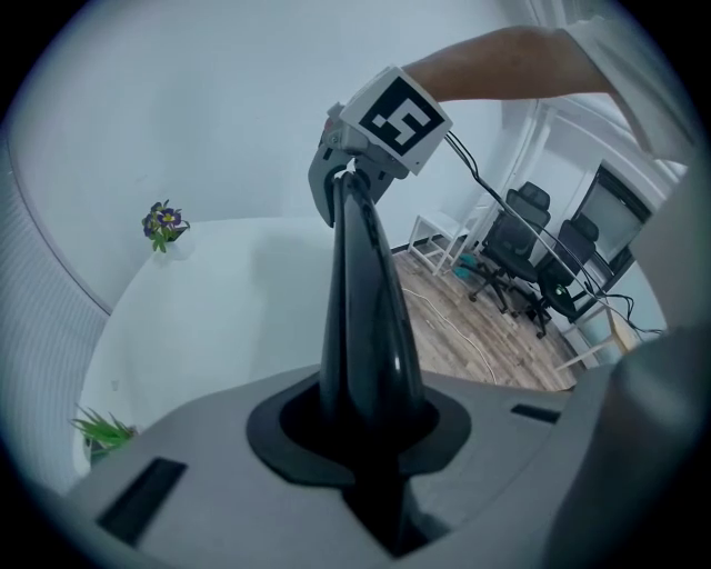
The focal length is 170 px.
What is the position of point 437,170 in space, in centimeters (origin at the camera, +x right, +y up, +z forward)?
(69.2, 91.8, 115.5)

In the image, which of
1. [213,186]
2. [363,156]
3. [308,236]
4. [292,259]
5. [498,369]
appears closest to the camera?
[363,156]

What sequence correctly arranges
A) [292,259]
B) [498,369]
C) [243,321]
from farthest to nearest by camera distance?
[498,369]
[292,259]
[243,321]

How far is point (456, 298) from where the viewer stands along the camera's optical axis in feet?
4.537

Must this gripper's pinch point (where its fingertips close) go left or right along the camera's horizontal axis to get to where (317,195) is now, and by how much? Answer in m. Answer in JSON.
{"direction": "left", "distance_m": 0.055}

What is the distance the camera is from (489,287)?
1.548m

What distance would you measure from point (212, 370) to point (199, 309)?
128 millimetres

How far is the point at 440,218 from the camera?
1.455 metres

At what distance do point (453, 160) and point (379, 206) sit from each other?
876 mm

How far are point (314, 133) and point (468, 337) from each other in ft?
5.370

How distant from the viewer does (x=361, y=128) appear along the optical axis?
123mm

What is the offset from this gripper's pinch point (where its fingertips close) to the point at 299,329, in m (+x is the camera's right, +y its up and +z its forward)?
(-0.095, -0.024, 0.147)

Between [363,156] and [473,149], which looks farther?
[473,149]

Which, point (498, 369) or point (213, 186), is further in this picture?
point (498, 369)

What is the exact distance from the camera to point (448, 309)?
128.9cm

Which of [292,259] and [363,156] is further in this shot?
[292,259]

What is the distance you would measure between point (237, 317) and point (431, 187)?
5.258 ft

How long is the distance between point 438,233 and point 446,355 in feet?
4.770

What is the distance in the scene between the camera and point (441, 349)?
104.9 cm

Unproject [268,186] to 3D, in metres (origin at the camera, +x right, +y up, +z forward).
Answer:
(-0.401, 0.448, 0.676)

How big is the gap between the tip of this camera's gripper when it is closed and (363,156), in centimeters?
20.2

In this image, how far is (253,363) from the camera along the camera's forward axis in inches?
8.21

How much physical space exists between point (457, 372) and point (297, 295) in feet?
3.888

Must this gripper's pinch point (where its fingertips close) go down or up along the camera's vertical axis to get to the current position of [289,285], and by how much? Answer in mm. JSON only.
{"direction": "up", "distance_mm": 46}

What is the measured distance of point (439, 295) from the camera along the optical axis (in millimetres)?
1385

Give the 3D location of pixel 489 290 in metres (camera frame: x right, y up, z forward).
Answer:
(1.464, -0.102, 1.516)

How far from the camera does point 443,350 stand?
104.5 cm
